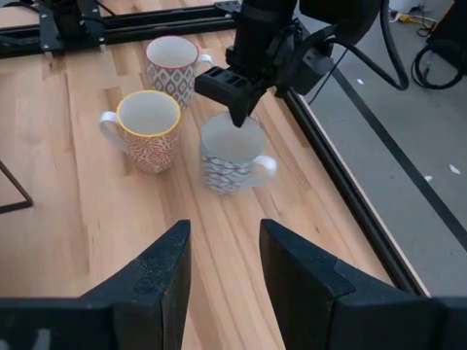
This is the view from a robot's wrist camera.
If a tape measure were stretched from the yellow-rimmed mug @ (146, 118) to the patterned mug @ (233, 145), which way would it unroll in the image, left or right?
(a) left
(b) right
Answer:
b
Should an alarm that triggers when the yellow-rimmed mug @ (146, 118) is right of the gripper in the camera view stay silent?
(a) yes
(b) no
Answer:
a
